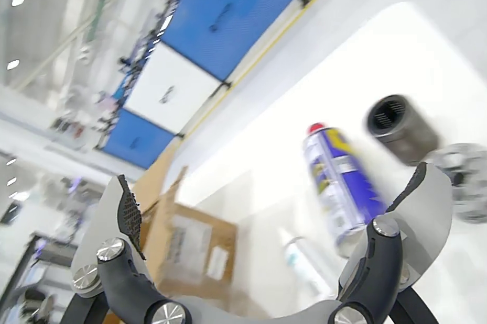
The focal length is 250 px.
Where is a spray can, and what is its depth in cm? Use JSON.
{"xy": [337, 182], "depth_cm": 27.2}
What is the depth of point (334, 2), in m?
2.27
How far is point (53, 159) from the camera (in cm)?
397.7
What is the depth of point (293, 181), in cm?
43.5
